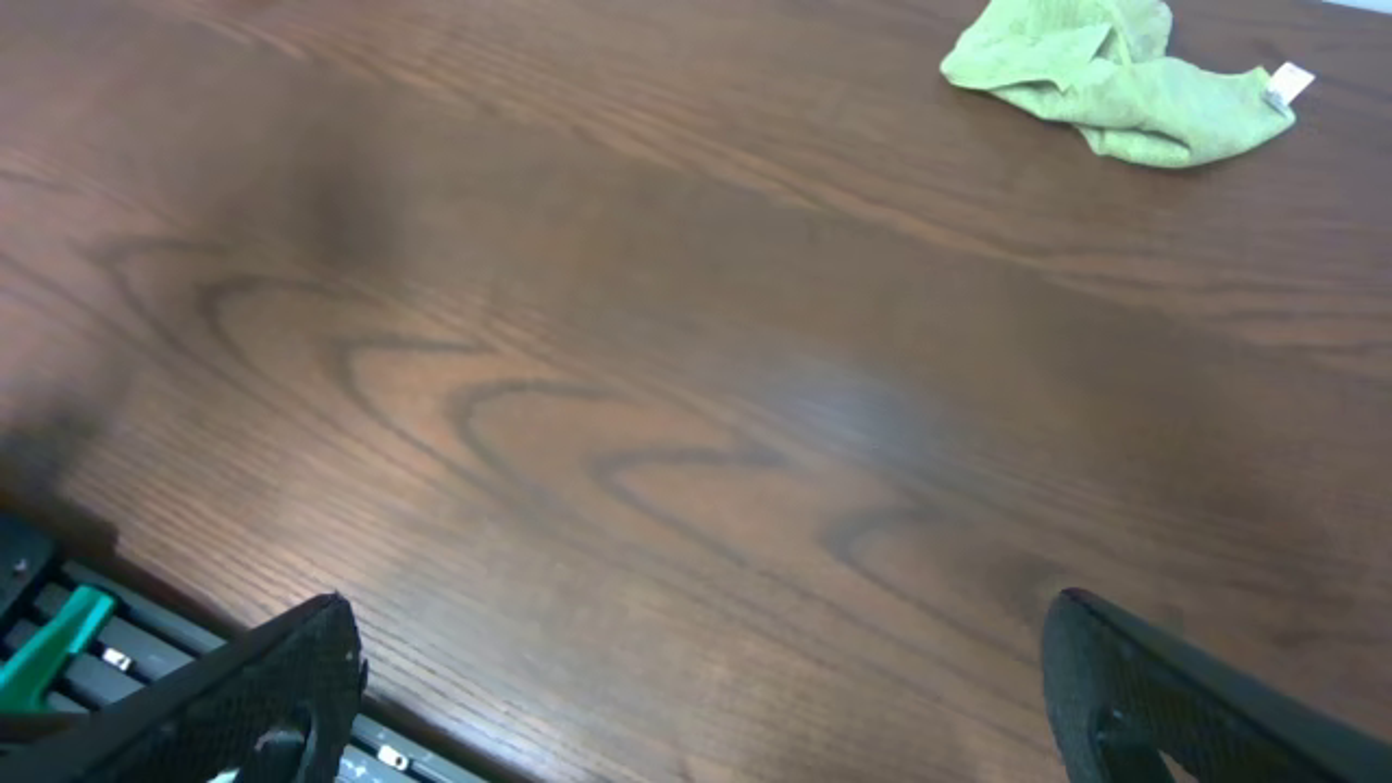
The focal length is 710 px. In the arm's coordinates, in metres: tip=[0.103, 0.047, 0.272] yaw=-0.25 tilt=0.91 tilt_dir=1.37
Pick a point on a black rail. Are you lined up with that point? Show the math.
Black rail: at (153, 653)
Where the gripper would land if lowered vertically: (722, 725)
Error right in the picture ~ -0.289 m
Error up in the picture ~ 0.028 m
Picture right, in the arm's axes = (cos(yaw), sin(yaw)) = (cos(-0.25), sin(-0.25)) = (0.969, -0.247)
Picture up, in the arm's axes = (-sin(yaw), cos(yaw)) = (0.247, 0.969)
Move = error right * picture right + error up * picture up = -0.289 * (0.969, -0.247) + 0.028 * (0.247, 0.969) = (-0.273, 0.099) m
New position = tip + move = (0.103, 0.047) + (-0.273, 0.099) = (-0.170, 0.146) m
Distance to move = sqrt((-0.273)**2 + 0.099**2) = 0.290 m
Lined up (within 0.02 m)? 0.290 >= 0.02, so no
